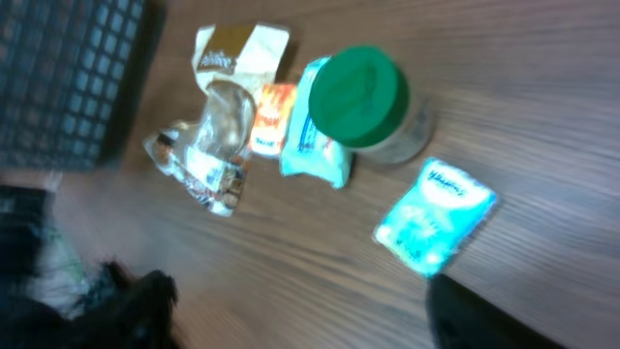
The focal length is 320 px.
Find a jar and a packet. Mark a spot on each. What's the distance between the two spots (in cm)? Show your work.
Jar: at (369, 111), depth: about 19.5 cm
Packet: at (444, 206), depth: about 21.1 cm
Difference in the image plane: about 8.1 cm
Depth difference = 21.1 - 19.5 = 1.6 cm
Straight-line distance = sqrt(difference in the image plane^2 + depth difference^2) = sqrt(8.1^2 + 1.6^2) = 8.3 cm
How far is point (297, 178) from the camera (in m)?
0.326
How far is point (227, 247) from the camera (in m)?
0.371
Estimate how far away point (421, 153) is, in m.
0.255
